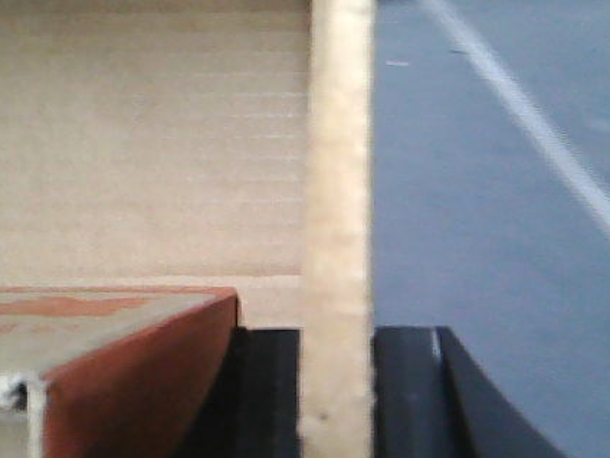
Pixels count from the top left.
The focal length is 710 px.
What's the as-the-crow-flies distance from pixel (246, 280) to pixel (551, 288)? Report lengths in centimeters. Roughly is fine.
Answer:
It comes to 43 centimeters.
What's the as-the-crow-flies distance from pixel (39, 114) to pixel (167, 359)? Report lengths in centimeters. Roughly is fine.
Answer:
It comes to 16 centimeters.
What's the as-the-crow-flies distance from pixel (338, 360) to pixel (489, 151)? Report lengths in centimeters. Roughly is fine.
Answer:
It comes to 73 centimeters.
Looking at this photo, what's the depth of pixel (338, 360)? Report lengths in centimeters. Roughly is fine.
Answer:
Looks like 8 centimeters.
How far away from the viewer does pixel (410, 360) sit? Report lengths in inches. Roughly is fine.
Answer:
Around 4 inches.
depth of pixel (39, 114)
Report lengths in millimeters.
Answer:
Estimated at 266 millimeters.
